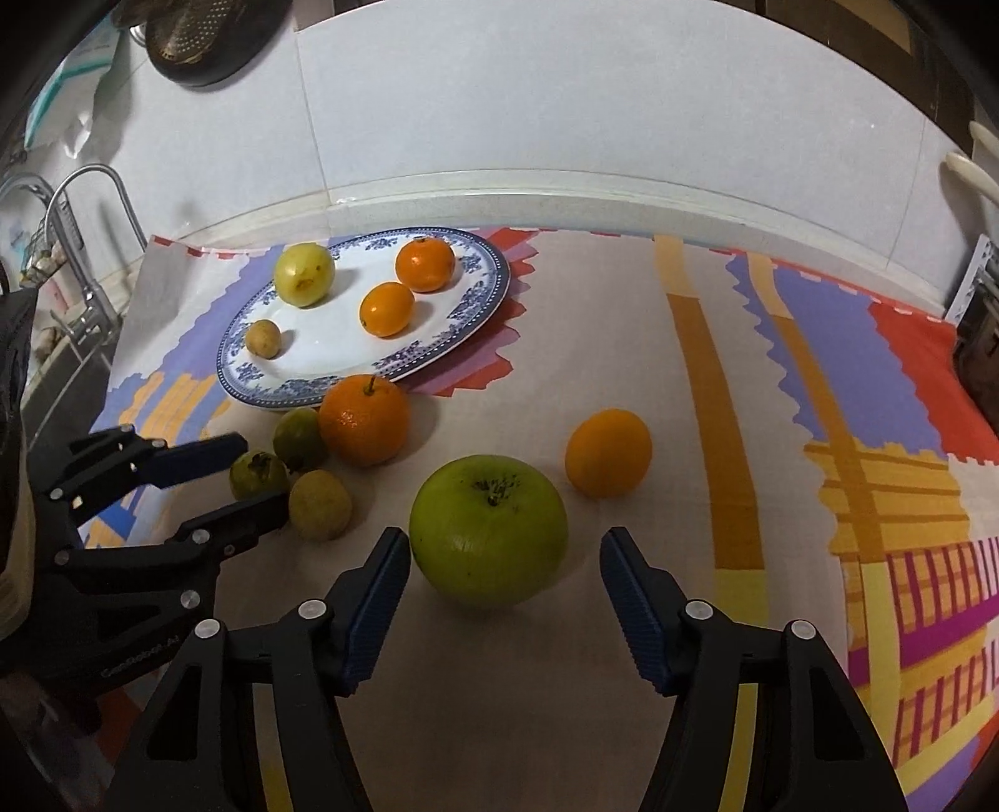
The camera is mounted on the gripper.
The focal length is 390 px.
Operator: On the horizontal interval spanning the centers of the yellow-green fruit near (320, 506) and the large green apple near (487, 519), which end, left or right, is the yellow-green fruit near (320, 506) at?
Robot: Left.
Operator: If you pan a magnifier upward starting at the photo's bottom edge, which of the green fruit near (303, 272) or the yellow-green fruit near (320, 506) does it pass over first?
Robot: The yellow-green fruit.
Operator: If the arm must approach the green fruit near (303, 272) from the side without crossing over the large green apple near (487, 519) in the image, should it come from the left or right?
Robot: Left.
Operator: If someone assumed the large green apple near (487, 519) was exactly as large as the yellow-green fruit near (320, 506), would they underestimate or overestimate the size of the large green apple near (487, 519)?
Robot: Underestimate.
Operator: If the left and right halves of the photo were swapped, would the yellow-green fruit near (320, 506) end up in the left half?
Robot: No.
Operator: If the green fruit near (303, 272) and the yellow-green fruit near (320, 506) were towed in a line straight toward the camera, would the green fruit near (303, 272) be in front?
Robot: No.
